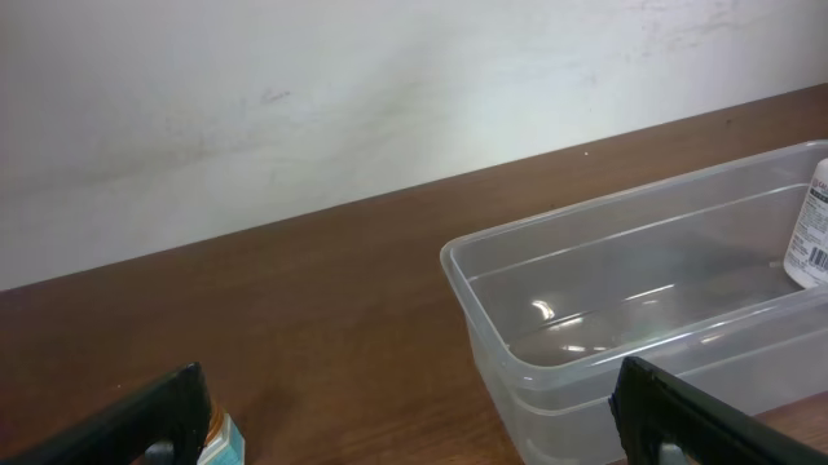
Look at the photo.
The white bottle at (806, 257): still ahead of the fingertips after they advance 0.1m in the direction they face? Answer yes or no. Answer: yes
gripper to the white bottle at (806, 257): go left or go right? Answer: right
